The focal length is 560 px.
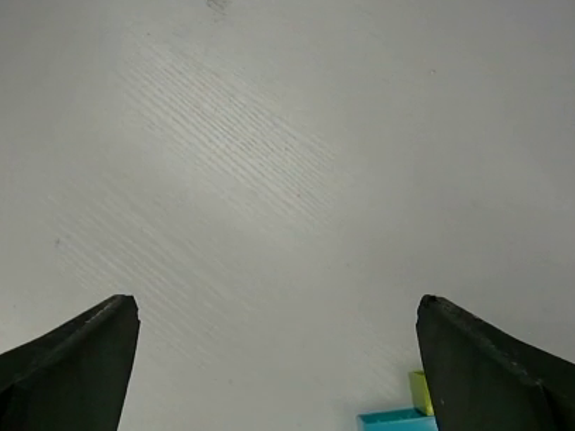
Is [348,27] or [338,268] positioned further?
[348,27]

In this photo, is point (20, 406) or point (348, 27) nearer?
point (20, 406)

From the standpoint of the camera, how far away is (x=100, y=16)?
1.139ft

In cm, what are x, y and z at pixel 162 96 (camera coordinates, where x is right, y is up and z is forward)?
(-7.5, 7.2, 33.6)

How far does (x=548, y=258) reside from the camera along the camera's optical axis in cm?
31.4

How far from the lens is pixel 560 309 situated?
1.011 feet

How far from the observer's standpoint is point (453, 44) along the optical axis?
34.1 cm

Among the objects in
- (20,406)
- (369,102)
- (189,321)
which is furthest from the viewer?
(369,102)

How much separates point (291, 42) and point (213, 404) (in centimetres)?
21.7

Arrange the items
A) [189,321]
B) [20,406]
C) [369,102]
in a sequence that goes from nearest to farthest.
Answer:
[20,406], [189,321], [369,102]

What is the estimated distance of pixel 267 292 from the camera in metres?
0.31

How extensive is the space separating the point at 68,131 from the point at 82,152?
0.054 ft

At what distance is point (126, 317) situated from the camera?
0.461ft

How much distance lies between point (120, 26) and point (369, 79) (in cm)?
15.8

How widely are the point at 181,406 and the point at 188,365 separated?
0.073ft

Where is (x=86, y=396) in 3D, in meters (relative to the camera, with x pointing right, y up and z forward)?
(-0.041, -0.037, 0.111)

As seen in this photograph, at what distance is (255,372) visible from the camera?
303 mm

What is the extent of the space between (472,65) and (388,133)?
0.07 metres

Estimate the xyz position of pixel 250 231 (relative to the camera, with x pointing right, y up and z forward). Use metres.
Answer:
(-0.021, -0.009, 0.319)

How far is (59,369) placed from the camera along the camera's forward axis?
9.8 centimetres

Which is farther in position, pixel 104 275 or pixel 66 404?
pixel 104 275

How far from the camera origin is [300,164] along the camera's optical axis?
326 millimetres
